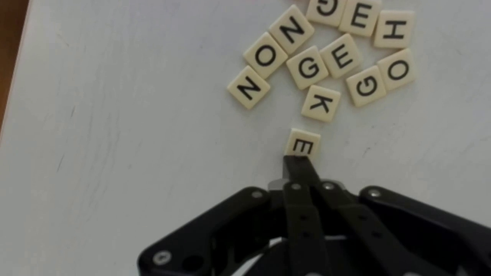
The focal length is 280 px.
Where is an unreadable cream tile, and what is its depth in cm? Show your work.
Location: (305, 65)
Edges: (292, 76), (322, 60)
Size in the image = √((322 - 292)² + (76 - 60)²) = 34 px
True size ≈ 1.9 cm
Depth = focal length × true size / size in the image = 280 × 1.9 / 34 = 15.6 cm
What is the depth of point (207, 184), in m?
0.189
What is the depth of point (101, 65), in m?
0.165
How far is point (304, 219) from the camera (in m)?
0.097
